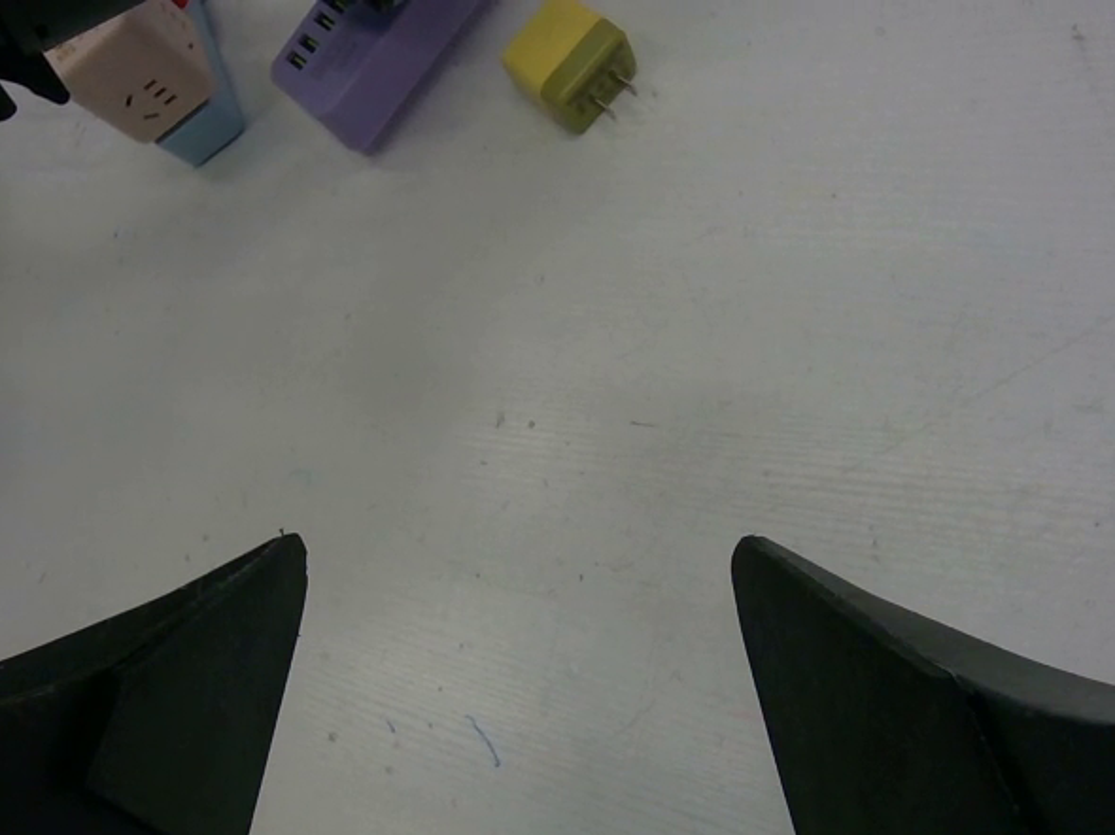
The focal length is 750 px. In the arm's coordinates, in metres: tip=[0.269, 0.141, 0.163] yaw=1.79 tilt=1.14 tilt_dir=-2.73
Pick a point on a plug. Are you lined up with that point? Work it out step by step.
Plug: at (138, 70)
Where the gripper would land, going straight down: (676, 593)
Offset right in the image: about -0.233 m
Offset up in the image: about 0.252 m
Image right, in the arm's axes = (cos(yaw), sin(yaw)) = (cos(1.79), sin(1.79)) = (-0.217, 0.976)
Image up, in the arm's axes = (-sin(yaw), cos(yaw)) = (-0.976, -0.217)
Move = offset right * image right + offset up * image up = -0.233 * (-0.217, 0.976) + 0.252 * (-0.976, -0.217) = (-0.195, -0.282) m
Goal = tip + move = (0.269, 0.141) + (-0.195, -0.282) = (0.074, -0.141) m
Length of the move = sqrt((-0.195)^2 + (-0.282)^2) = 0.343 m
Lined up (within 0.02 m)? 0.343 >= 0.02, so no
